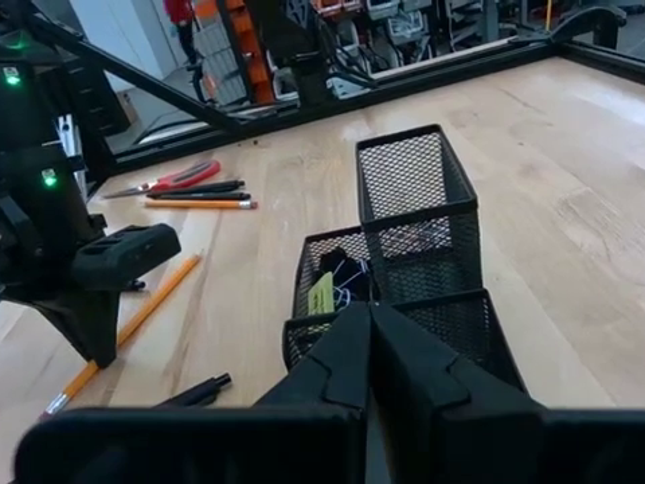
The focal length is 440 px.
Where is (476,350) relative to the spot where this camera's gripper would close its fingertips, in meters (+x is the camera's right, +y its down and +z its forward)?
(0.070, 0.038, 0.117)

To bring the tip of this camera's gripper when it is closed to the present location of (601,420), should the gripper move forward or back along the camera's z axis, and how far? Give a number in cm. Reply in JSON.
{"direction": "back", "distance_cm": 7.6}

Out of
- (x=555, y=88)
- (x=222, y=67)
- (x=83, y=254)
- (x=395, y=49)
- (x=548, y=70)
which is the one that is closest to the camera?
(x=83, y=254)

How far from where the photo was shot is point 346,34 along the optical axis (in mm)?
2129

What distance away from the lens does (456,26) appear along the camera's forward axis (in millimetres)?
3426

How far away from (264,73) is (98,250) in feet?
7.775

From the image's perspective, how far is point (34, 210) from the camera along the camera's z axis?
0.255 meters

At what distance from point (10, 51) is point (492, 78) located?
596mm

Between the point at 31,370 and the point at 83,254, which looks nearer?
the point at 83,254

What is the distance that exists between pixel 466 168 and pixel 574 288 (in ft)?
0.624

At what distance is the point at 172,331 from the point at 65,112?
48.4 cm

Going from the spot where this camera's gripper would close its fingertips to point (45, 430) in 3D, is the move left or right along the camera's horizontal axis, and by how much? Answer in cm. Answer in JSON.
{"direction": "left", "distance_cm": 3.2}

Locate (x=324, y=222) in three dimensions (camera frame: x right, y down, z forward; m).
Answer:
(0.002, -0.018, 0.408)

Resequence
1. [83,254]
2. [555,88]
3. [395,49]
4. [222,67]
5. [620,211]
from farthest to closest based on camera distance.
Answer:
1. [222,67]
2. [395,49]
3. [555,88]
4. [620,211]
5. [83,254]

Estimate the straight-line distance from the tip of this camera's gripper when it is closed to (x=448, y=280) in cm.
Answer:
13.3

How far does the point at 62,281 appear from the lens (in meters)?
0.267

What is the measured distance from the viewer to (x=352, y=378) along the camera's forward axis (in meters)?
0.066

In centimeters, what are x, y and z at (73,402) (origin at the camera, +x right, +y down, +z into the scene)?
(-16.9, 10.9, 29.0)

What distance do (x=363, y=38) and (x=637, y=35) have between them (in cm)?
221.4

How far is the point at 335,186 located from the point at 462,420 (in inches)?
16.57

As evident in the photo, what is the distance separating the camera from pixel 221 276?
14.74 inches

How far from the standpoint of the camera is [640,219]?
0.994 feet

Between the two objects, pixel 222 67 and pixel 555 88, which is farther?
pixel 222 67

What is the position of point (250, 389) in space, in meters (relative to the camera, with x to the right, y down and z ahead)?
(-0.044, 0.090, 0.262)

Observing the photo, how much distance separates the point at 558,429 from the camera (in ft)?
0.108

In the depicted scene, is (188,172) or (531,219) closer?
(531,219)

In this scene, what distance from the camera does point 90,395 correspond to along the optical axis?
290 millimetres
